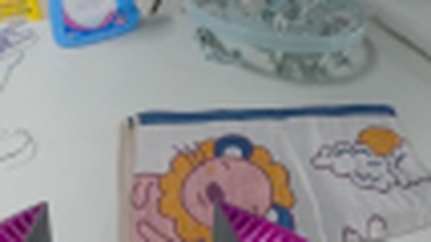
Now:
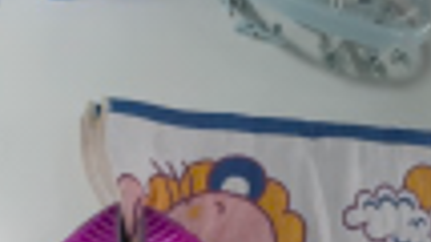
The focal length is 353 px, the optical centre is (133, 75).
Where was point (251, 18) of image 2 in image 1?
[217, 48]
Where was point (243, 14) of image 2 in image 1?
[211, 46]
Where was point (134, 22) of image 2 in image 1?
[130, 60]
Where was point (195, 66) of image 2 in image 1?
[176, 85]
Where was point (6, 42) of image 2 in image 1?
[36, 80]
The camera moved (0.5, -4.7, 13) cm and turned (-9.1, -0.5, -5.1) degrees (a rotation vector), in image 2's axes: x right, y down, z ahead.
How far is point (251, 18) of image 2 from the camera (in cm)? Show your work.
In image 1: (217, 48)
Lens distortion: too large to triangulate
Depth ≈ 38.6 cm
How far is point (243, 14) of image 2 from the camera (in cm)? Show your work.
In image 1: (211, 46)
Lens distortion: too large to triangulate
Depth ≈ 39.5 cm
